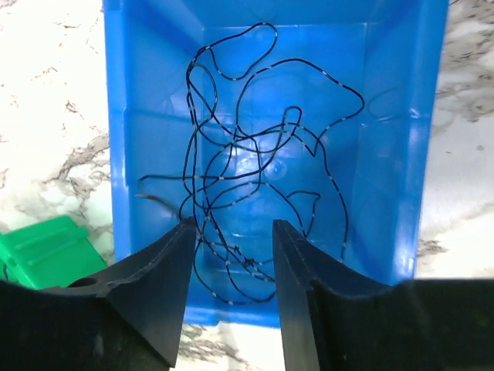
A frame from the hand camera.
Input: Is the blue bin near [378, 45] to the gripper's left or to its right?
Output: Pretty sure it's right.
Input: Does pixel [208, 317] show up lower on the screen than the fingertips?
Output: Yes.
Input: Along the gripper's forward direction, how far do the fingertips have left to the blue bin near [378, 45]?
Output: I'd say 105 mm.
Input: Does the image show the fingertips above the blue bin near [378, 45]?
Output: No.
